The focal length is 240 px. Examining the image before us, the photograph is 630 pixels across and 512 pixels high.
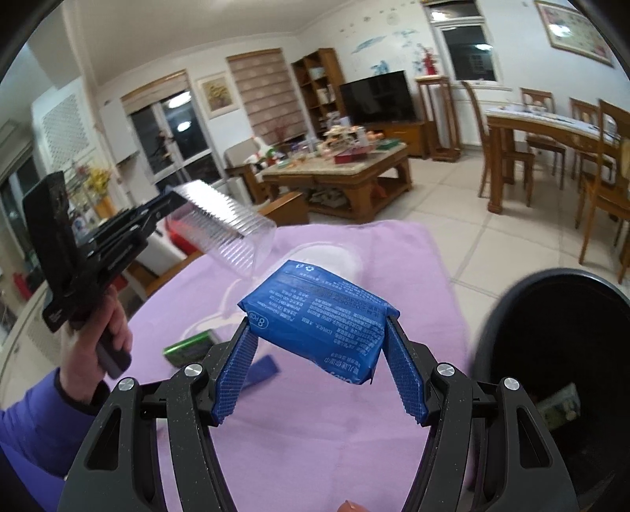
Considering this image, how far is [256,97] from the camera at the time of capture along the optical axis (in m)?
3.111

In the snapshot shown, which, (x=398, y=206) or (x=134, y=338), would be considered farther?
(x=398, y=206)

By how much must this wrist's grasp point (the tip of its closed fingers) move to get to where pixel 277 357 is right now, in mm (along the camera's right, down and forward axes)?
(-45, 69, 130)

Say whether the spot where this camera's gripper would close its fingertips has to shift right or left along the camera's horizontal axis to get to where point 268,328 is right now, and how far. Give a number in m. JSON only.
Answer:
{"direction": "left", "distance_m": 0.023}

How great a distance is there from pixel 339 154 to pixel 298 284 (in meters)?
1.913

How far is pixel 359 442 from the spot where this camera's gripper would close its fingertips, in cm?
11.4

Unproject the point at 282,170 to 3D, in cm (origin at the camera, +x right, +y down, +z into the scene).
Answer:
(-32.1, -87.4, 216.8)

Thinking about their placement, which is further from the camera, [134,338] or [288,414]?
[134,338]

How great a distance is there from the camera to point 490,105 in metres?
1.923

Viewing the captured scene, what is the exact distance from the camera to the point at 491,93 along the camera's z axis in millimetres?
1807

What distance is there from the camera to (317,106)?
3539 millimetres

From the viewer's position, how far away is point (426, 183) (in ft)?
6.902

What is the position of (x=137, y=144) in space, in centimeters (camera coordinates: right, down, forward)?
(-240.2, -160.1, 231.9)

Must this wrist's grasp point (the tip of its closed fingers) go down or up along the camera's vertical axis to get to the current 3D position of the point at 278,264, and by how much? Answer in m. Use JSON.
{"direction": "up", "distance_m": 0.036}

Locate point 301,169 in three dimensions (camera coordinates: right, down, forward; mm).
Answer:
(-123, -802, 1973)

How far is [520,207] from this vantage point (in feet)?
4.548

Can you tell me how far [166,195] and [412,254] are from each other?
0.988 ft

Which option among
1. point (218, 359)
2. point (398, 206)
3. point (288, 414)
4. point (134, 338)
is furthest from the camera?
point (398, 206)

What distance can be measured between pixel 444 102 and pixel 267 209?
2618mm

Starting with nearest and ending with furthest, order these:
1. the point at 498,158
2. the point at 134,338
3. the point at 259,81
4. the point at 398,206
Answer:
the point at 134,338
the point at 498,158
the point at 398,206
the point at 259,81

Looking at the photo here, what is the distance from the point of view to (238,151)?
3.135 metres

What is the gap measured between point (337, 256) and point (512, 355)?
277 millimetres

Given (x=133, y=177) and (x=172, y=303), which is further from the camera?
(x=133, y=177)

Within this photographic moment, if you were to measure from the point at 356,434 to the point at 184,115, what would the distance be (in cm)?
381.8

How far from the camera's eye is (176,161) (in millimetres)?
2703

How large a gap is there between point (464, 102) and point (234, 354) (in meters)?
3.451

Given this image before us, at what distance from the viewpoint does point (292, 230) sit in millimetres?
461
